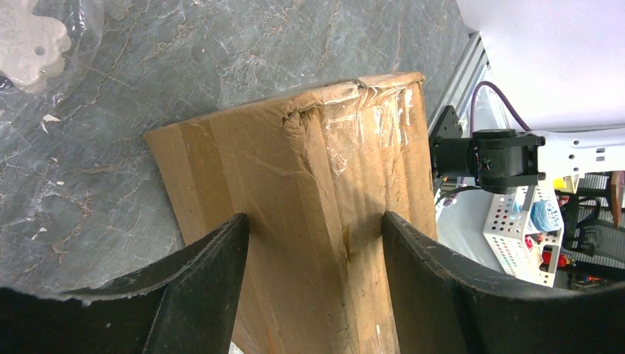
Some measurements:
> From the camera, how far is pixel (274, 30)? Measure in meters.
About 0.317m
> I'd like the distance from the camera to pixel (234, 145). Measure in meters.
About 0.135m
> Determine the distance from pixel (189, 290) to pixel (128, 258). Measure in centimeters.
About 19.7cm
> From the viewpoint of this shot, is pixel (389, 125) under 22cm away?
Yep
